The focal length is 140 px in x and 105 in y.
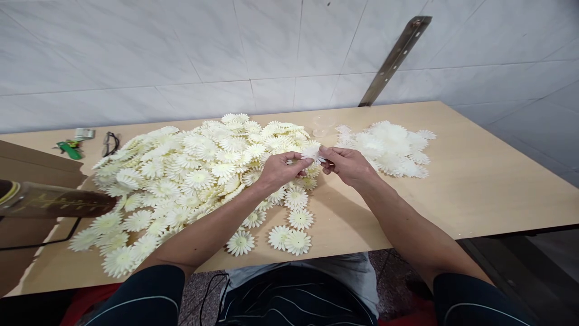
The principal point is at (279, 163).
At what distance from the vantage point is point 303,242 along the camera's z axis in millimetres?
293

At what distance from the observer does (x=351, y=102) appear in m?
0.589

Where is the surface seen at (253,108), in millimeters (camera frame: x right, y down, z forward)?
(-105, -294, 563)

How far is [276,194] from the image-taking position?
34.4cm

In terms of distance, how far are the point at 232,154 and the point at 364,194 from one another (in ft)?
1.027

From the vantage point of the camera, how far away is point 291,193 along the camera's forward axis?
1.161 feet

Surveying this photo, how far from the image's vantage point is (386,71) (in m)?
0.474

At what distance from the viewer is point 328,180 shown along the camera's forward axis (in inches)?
15.14

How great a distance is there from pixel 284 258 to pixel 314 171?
265 millimetres

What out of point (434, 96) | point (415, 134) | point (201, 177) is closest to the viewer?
point (201, 177)

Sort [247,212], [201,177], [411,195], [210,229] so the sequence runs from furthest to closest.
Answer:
[411,195] > [201,177] > [247,212] > [210,229]

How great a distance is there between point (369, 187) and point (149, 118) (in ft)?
2.570

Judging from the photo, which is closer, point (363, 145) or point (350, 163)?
point (350, 163)

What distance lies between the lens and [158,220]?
12.56 inches

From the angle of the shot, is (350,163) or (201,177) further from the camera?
(201,177)

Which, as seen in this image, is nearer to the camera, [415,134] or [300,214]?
[300,214]

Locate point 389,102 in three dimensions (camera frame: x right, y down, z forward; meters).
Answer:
(0.472, -0.354, 0.606)

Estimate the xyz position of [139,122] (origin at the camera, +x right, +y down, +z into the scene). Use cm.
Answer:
(-54.4, -21.3, 54.6)

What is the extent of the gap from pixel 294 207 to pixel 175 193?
27.9 cm

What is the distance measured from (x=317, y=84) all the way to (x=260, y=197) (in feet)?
1.751

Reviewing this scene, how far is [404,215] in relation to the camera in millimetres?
249

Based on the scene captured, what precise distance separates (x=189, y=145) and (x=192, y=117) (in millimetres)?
354

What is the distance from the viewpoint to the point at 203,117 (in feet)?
1.878
